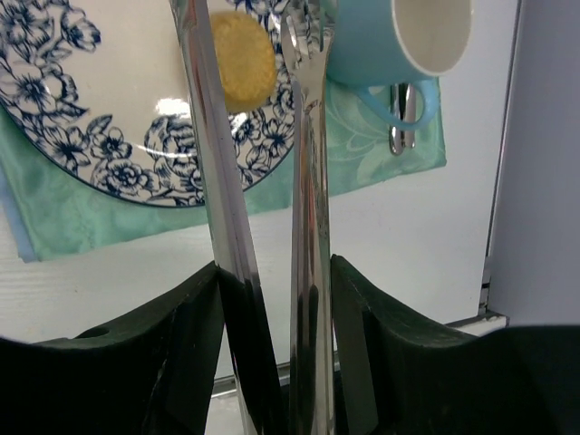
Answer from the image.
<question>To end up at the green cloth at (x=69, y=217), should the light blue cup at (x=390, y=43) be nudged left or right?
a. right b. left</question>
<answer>b</answer>
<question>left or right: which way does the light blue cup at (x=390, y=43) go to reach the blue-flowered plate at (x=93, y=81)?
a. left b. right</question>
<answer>a</answer>
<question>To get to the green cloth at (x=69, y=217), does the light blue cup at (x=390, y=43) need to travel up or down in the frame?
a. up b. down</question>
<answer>b</answer>
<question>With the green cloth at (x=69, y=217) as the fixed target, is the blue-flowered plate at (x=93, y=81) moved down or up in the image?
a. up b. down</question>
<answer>b</answer>
